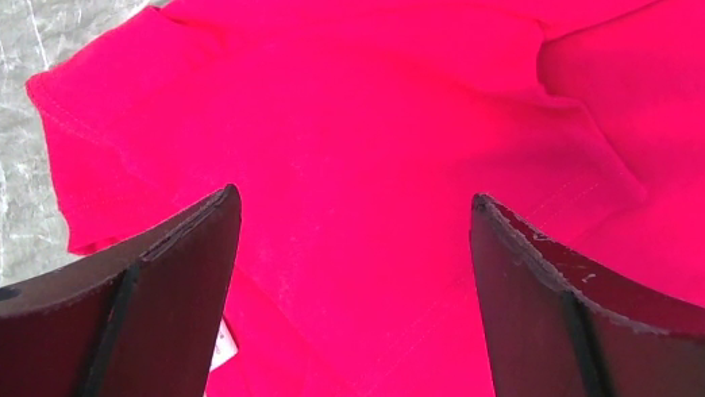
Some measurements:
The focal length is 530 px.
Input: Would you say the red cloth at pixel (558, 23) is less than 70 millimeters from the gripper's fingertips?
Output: no
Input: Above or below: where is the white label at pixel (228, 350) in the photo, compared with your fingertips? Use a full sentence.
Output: The white label at pixel (228, 350) appears below the fingertips in the photo.
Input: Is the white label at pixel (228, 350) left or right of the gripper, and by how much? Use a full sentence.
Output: Lining my fingers up with the white label at pixel (228, 350) takes a sideways move of 2.7 inches left.
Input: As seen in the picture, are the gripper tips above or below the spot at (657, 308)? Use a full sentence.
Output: In the picture, the gripper tips are above the spot at (657, 308).
